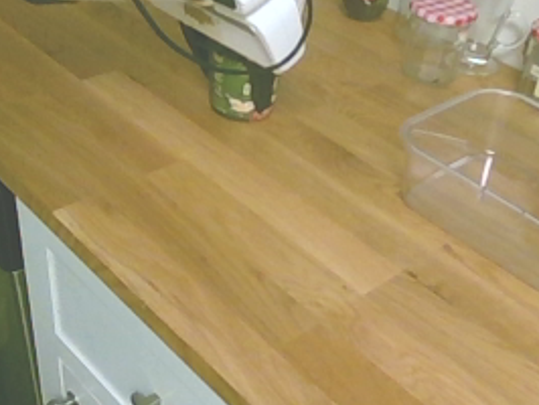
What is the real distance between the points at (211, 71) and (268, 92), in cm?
7.9
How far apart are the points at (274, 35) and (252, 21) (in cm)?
2.5
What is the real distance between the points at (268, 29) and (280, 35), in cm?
1.6
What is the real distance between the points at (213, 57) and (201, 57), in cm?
1.5
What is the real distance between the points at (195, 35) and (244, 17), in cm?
14.5
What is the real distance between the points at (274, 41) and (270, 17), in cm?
2.2
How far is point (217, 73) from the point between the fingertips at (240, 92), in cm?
3.4
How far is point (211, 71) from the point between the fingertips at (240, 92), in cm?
3.9
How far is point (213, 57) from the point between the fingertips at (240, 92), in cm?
4.7
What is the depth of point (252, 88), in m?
0.831
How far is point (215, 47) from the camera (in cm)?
86.7
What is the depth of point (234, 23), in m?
0.747
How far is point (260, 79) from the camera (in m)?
0.812
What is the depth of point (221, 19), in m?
0.756
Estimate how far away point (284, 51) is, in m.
0.733
